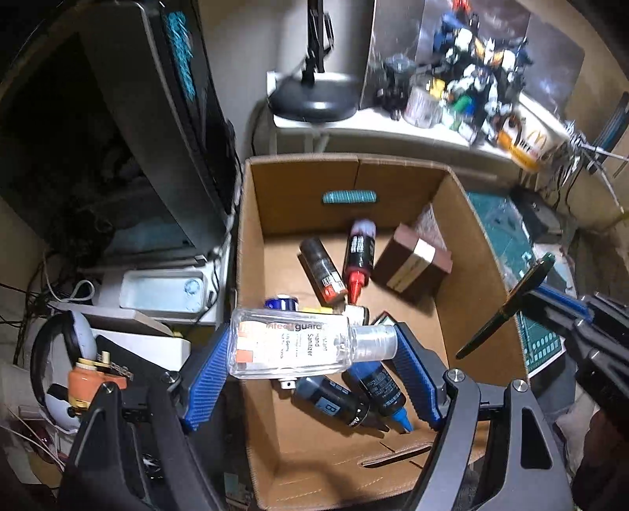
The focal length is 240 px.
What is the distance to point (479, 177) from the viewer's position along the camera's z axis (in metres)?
0.513

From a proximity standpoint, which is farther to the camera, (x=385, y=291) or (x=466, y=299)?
(x=385, y=291)

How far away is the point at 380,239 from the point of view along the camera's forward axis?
0.403m

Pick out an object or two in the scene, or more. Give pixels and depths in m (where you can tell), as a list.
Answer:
- pen (507, 307): 0.126 m
- clear hand sanitizer bottle (291, 343)
- black tower case (173, 130): 0.221 m
- brown carton (413, 263): 0.302 m
- open cardboard box (468, 220): 0.260 m

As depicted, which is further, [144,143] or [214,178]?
[214,178]

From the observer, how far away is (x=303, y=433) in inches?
10.29

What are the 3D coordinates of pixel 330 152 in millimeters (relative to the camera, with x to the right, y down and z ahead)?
(34, -229, 464)

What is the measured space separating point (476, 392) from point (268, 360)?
0.274ft

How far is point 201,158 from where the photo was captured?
11.36 inches

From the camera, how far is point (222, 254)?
48.1 cm

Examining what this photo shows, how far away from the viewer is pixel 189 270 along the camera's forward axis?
471 millimetres

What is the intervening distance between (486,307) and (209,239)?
0.464 m

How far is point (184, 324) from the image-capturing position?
44.0 cm

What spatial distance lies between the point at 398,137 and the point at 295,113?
0.561 feet

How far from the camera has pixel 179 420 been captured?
0.056 meters

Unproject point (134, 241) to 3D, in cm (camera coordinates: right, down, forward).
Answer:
(-44.7, -5.5, 48.5)

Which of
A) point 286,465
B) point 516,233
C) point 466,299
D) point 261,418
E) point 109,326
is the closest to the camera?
point 261,418

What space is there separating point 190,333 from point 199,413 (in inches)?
18.11
